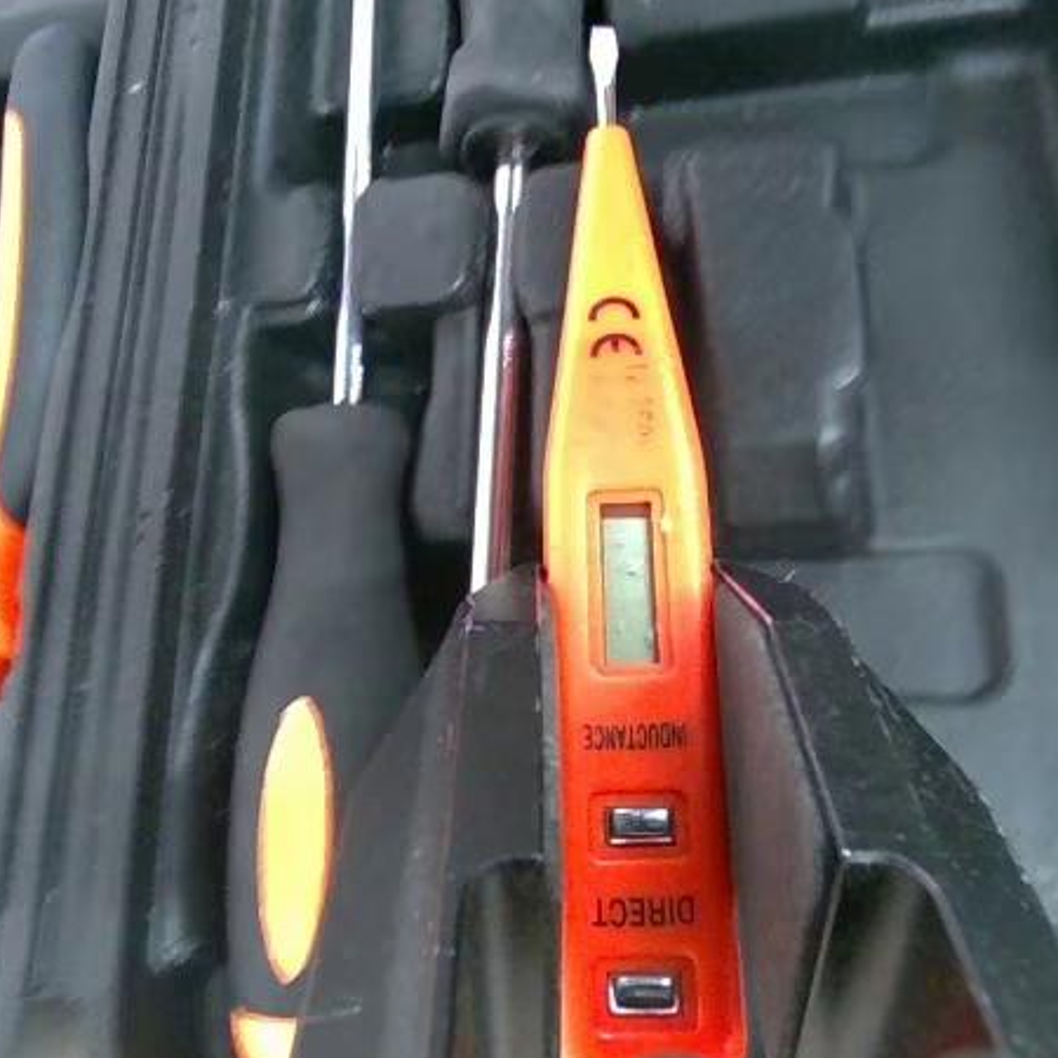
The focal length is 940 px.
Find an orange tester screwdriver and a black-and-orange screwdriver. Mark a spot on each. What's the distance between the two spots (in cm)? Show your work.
Orange tester screwdriver: at (614, 429), depth ≈ 9.7 cm
Black-and-orange screwdriver: at (302, 758), depth ≈ 11.2 cm
Gap across the image ≈ 5.3 cm
Depth gap = 11.2 - 9.7 = 1.5 cm
Straight-line distance = √(gap across the image² + depth gap²) = √(5.3² + 1.5²) = 5.5 cm
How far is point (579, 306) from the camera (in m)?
0.103
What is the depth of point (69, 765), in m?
0.118
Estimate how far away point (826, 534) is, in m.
0.108
